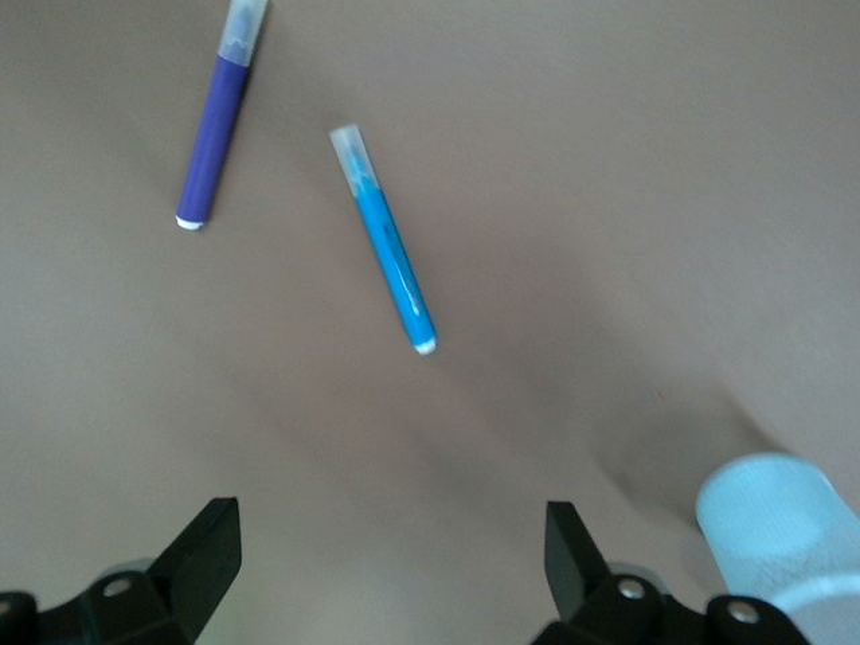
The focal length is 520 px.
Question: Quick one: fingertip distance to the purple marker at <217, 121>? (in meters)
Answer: Approx. 0.226 meters.

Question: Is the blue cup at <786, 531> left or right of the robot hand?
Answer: Right.

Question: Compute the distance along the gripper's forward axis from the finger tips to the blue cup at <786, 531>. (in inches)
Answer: Approx. 3.7 inches.

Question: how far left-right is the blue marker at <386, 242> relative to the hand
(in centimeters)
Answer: 1.4 centimeters to the left.

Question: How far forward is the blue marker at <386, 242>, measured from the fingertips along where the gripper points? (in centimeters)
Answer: Approx. 13.7 centimeters.

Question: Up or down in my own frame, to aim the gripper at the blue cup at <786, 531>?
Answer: Down.

